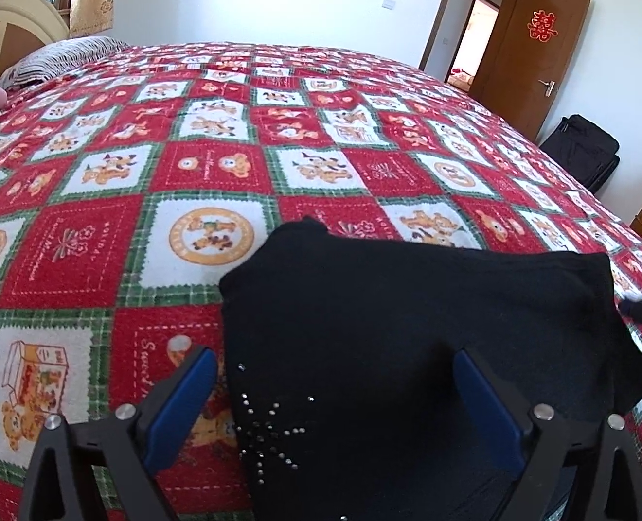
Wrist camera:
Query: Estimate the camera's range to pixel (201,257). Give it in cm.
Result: 15.6
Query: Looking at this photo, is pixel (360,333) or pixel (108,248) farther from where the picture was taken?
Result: pixel (108,248)
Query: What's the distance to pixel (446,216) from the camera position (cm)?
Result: 24.4
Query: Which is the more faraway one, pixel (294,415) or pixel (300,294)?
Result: pixel (300,294)
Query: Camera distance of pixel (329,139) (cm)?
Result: 32.1
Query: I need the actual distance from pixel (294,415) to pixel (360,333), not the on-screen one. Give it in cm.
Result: 4.2
